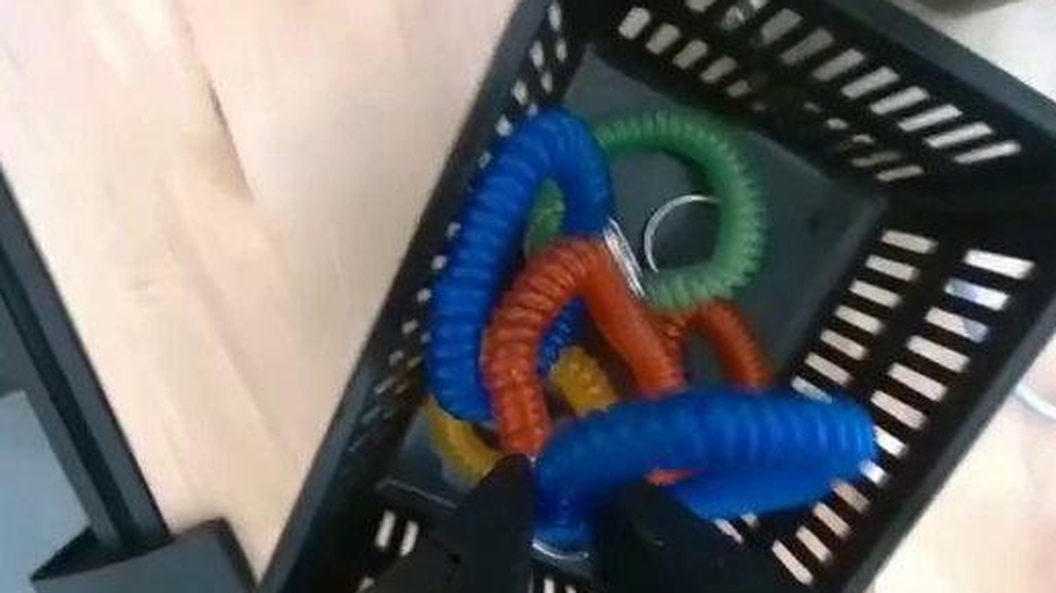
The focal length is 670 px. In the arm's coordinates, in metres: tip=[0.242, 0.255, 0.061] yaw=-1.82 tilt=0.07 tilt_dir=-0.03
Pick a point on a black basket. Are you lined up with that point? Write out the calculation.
Black basket: pixel (956, 198)
Where the gripper would land: (572, 479)
Error right in the image: about 0.084 m
Error up in the image: about 0.042 m
Image right, in the arm's axes = (cos(yaw), sin(yaw)) = (cos(-1.82), sin(-1.82)) = (-0.247, -0.969)
Image up, in the arm's axes = (-sin(yaw), cos(yaw)) = (0.969, -0.247)
Move = error right * image right + error up * image up = 0.084 * (-0.247, -0.969) + 0.042 * (0.969, -0.247) = (0.020, -0.092) m
Goal = tip + move = (0.242, 0.255) + (0.020, -0.092) = (0.262, 0.163) m
Distance to move = sqrt(0.020^2 + (-0.092)^2) = 0.094 m
Lined up (within 0.02 m)? 0.094 >= 0.02, so no
